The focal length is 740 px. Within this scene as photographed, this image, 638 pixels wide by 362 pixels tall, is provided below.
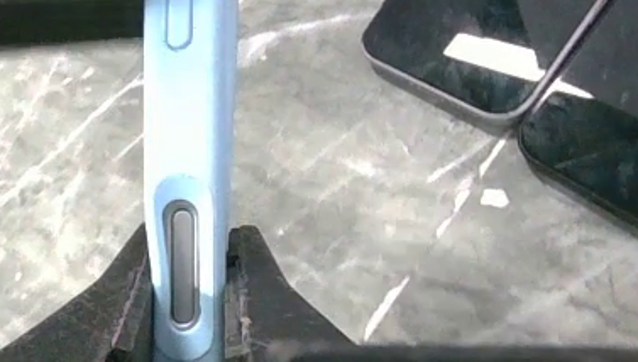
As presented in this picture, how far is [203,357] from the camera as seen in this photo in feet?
0.35

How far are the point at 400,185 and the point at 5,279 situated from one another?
18.6cm

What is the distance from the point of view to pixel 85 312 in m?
0.10

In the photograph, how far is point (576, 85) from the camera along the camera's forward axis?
23.8 centimetres

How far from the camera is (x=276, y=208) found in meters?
0.28

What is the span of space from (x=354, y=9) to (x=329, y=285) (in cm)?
11.1

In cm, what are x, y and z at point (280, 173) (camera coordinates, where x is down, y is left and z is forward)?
(-0.3, 1.6, 28.1)

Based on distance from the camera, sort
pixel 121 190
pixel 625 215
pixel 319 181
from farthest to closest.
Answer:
pixel 121 190 > pixel 319 181 > pixel 625 215

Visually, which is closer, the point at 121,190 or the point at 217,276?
the point at 217,276

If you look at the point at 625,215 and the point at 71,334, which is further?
the point at 625,215

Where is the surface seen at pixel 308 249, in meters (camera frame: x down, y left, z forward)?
(0.024, 0.004, 0.264)

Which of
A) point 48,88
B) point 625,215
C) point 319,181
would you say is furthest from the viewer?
point 48,88

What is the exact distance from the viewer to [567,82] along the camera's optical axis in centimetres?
23.9

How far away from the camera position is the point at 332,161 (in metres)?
0.27

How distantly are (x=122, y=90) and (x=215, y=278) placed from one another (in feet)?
0.80

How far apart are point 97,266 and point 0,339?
0.06 m

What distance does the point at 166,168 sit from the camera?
0.10 metres

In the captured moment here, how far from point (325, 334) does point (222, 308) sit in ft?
0.07

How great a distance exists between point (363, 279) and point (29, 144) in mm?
190

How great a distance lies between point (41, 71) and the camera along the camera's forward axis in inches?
14.27

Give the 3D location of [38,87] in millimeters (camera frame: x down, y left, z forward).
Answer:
(-48, 144, 360)

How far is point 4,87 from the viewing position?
37.2cm

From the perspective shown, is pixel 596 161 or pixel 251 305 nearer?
pixel 251 305
